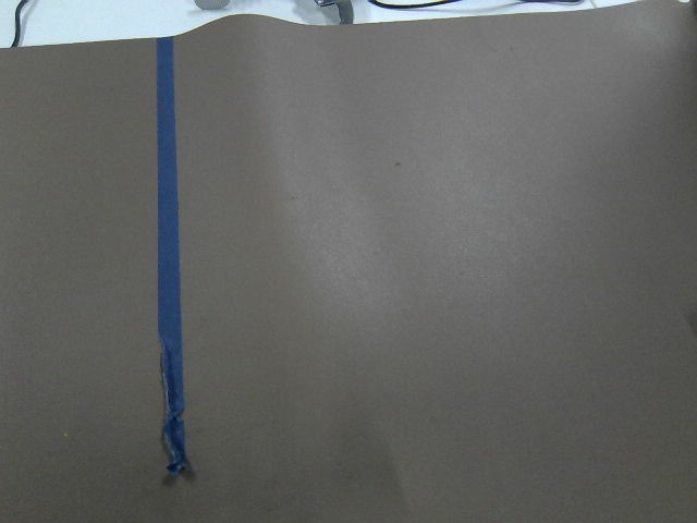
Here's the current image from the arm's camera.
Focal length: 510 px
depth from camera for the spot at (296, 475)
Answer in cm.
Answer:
19.8 cm
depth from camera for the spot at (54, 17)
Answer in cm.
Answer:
47.1 cm
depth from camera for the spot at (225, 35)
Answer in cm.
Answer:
31.3 cm
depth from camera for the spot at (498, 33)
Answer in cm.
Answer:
33.4 cm
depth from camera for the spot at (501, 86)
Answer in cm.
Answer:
31.0 cm
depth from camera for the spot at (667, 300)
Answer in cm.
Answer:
24.5 cm
